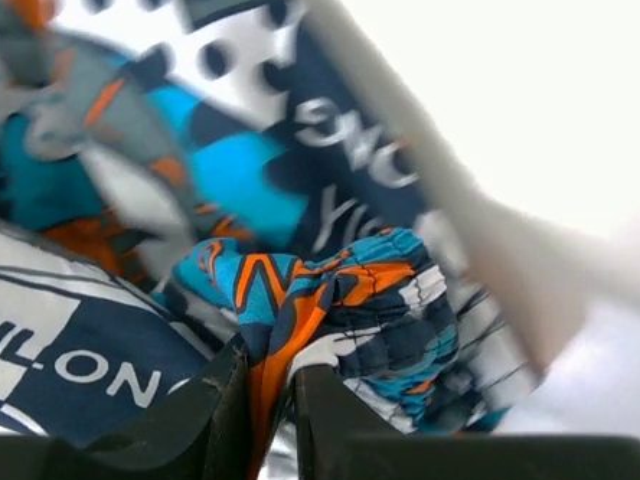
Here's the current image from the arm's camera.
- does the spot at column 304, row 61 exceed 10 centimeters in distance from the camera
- Yes.
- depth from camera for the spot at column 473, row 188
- 15.9 centimeters.
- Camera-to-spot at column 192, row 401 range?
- 9.1 centimeters.
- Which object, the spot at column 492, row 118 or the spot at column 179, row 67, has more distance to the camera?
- The spot at column 179, row 67.
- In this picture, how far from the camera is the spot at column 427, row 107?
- 16.1 centimeters.
